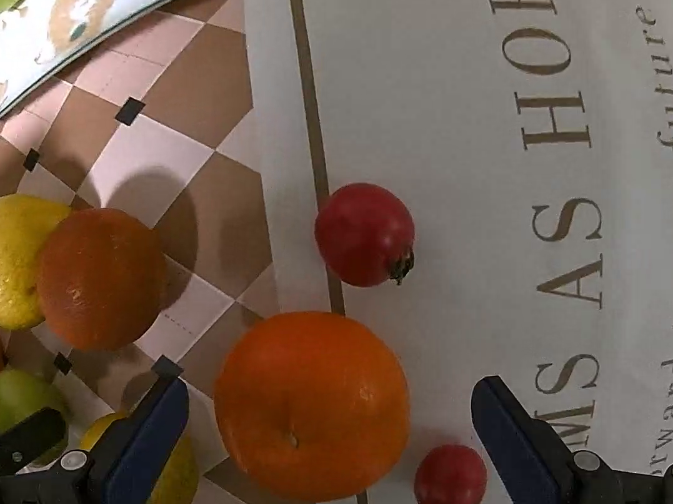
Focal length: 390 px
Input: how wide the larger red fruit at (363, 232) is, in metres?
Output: 0.031 metres
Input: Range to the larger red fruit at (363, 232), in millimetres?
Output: 111 millimetres
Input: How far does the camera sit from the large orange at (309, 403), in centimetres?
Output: 10.0 centimetres
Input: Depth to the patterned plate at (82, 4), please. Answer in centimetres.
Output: 13.6 centimetres
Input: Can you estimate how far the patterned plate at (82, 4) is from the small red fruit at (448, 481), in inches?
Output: 11.1 inches
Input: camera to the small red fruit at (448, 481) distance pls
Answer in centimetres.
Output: 12.1 centimetres
